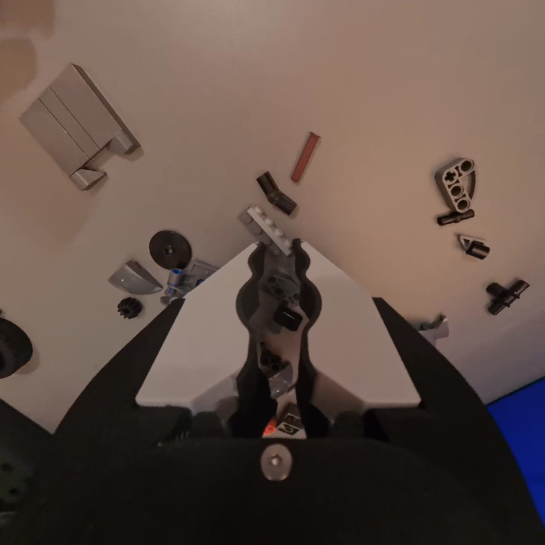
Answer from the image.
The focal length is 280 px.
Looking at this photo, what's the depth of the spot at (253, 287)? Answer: The camera is 10.3cm from the spot at (253, 287).
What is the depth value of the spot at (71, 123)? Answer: 13.7cm or so.
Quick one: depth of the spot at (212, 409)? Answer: Close to 6.6cm.
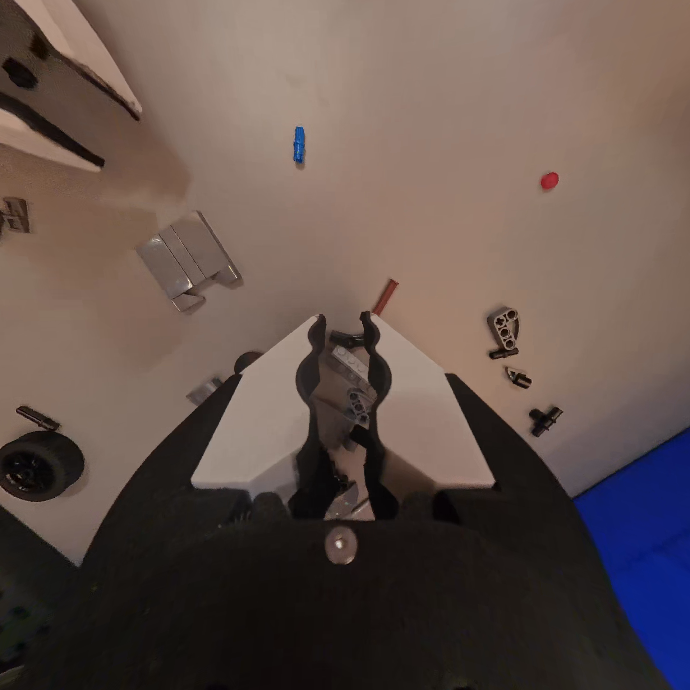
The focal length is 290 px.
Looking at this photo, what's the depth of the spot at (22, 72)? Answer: The camera is 13.5cm from the spot at (22, 72).
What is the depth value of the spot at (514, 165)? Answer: 15.9cm or so.
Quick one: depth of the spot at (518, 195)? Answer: Close to 16.2cm.
